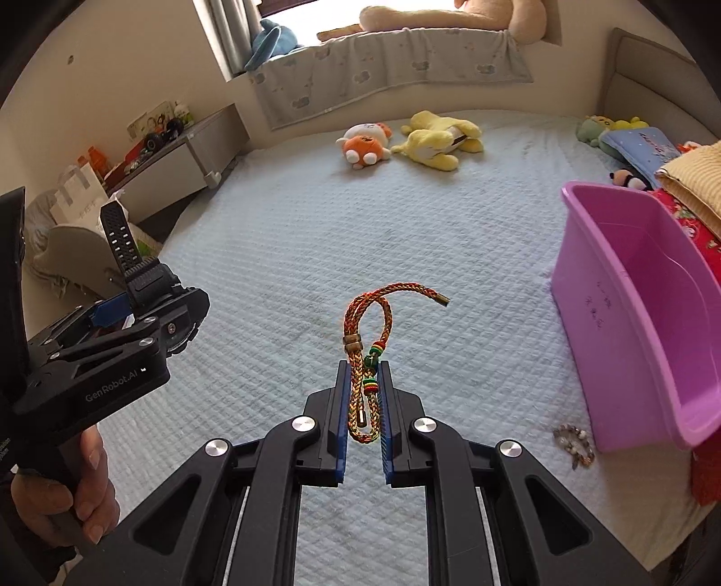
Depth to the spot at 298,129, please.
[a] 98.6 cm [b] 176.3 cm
[a]
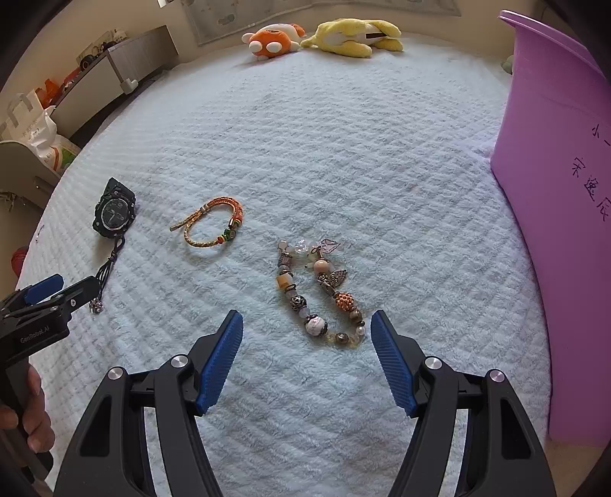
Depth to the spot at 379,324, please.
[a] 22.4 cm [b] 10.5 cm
[b]
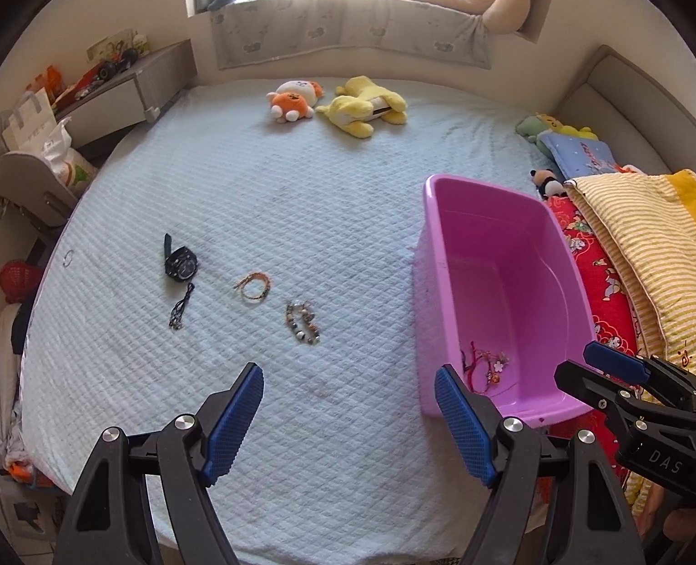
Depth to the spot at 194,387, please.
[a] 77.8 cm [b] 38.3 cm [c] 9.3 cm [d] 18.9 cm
[b]
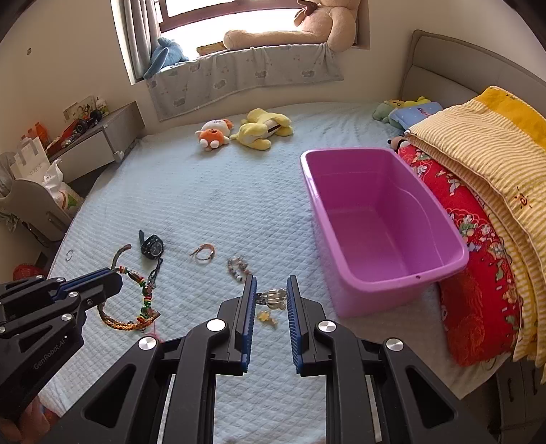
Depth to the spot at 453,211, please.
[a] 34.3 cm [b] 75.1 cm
[a]
